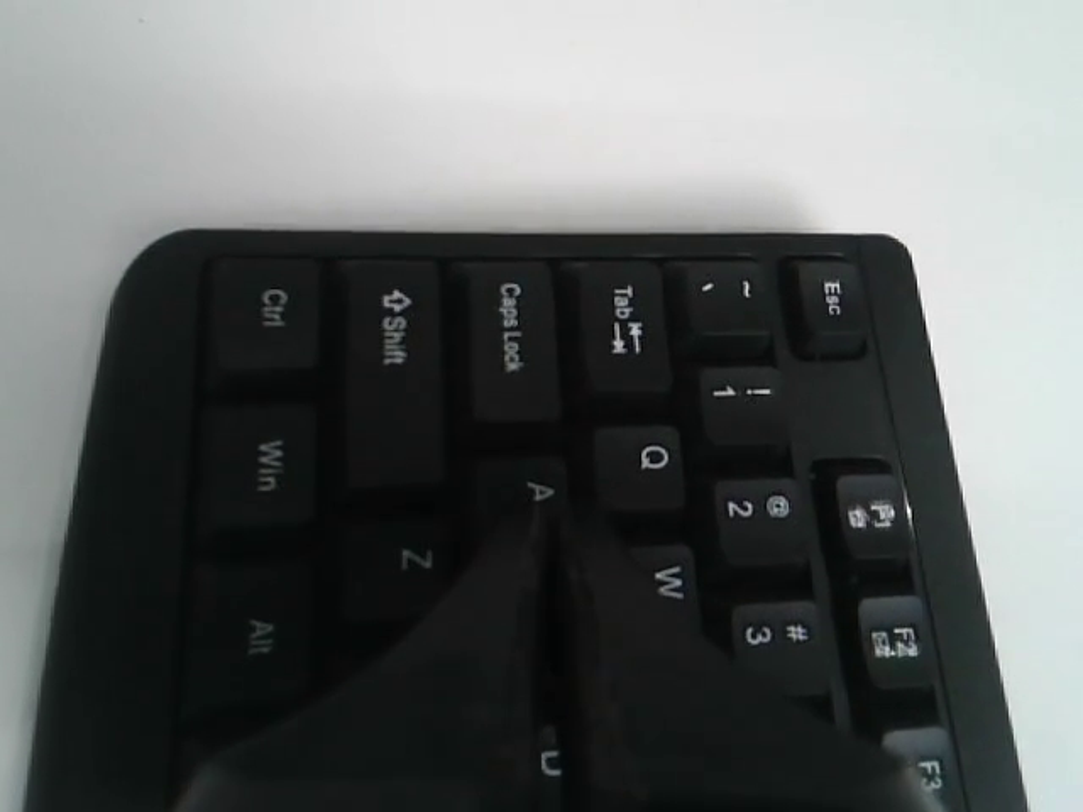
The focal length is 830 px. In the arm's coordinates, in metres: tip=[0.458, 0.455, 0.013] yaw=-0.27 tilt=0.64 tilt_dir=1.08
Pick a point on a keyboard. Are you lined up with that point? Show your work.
Keyboard: pixel (325, 406)
Where the gripper would land if lowered vertically: (524, 604)
Error right in the picture ≈ -0.035 m
Error up in the picture ≈ 0.029 m
Picture right, in the arm's axes = (cos(yaw), sin(yaw)) = (cos(-0.27), sin(-0.27)) = (0.964, -0.267)
Picture up, in the arm's axes = (-sin(yaw), cos(yaw)) = (0.267, 0.964)
Move = error right × picture right + error up × picture up = -0.035 × (0.964, -0.267) + 0.029 × (0.267, 0.964) = (-0.026, 0.037) m
New position = tip + move = (0.458, 0.455) + (-0.026, 0.037) = (0.432, 0.492) m
Length of the move = √((-0.026)² + 0.037²) = 0.045 m
Lined up (within 0.02 m)? 0.045 ≥ 0.02, so no
